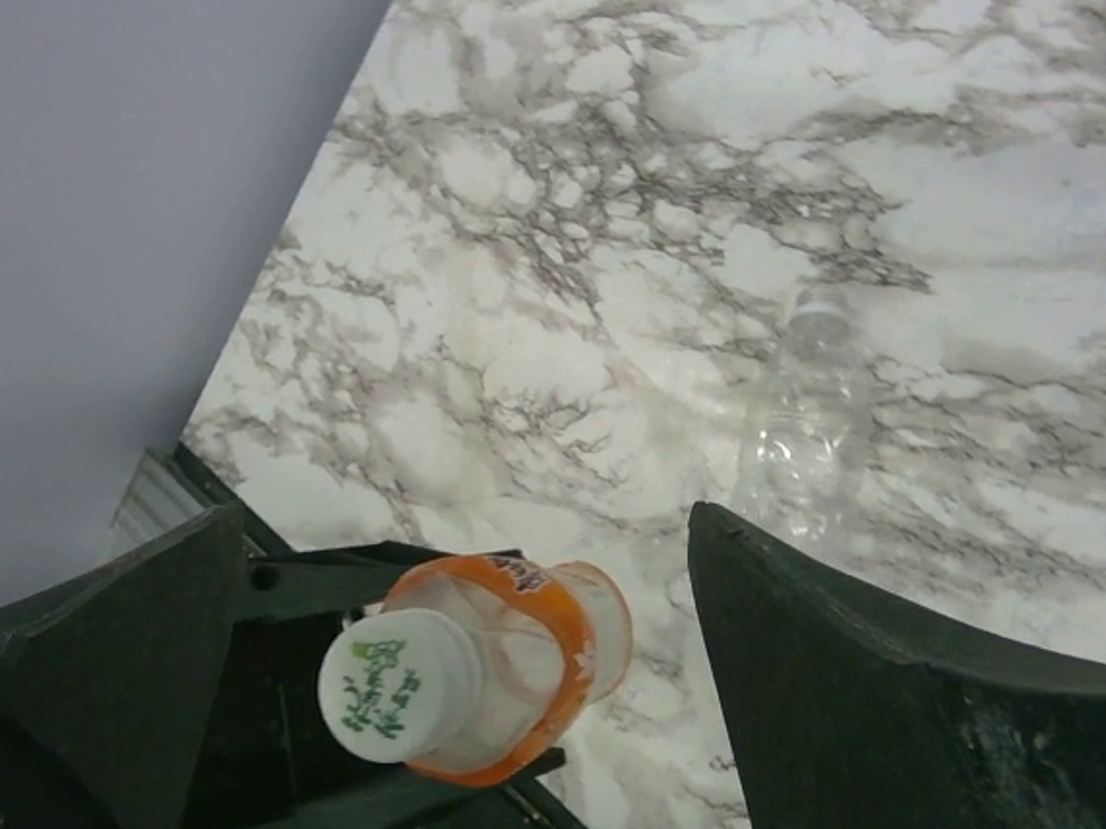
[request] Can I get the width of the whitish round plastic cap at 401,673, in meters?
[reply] 0.034m or so.
